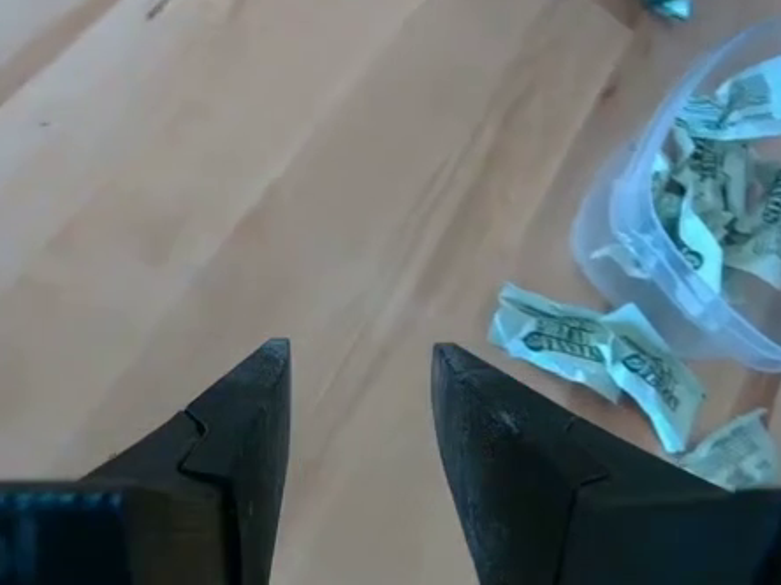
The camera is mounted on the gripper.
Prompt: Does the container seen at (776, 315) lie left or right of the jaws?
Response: Right.

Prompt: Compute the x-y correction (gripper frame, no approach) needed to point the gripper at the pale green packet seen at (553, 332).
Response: 7.8 cm to the right, 3.8 cm down.

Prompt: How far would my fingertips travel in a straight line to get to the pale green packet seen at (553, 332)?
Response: Approximately 13.0 cm.

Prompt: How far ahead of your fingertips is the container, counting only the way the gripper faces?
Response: Approximately 13.4 cm.

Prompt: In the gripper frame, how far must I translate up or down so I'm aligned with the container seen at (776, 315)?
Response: 4.7 cm down.

